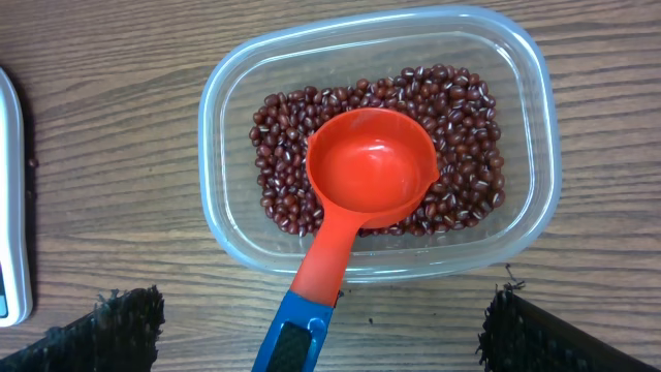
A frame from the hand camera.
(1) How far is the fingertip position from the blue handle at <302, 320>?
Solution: Something like 4.4 centimeters.
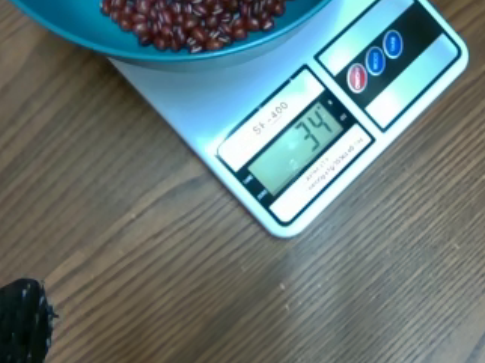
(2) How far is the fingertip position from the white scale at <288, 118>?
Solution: Something like 16.8 centimeters.
